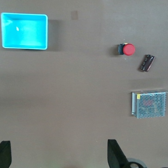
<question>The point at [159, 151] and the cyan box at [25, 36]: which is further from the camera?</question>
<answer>the point at [159, 151]</answer>
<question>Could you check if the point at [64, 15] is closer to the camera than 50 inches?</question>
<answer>yes</answer>
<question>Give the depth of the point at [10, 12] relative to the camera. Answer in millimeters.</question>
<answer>550 millimeters</answer>
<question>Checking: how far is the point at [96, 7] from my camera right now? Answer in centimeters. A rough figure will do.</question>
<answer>58 centimeters</answer>
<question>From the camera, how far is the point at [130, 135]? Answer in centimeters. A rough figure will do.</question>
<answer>71 centimeters</answer>
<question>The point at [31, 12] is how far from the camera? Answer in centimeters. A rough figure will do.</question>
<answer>56 centimeters</answer>
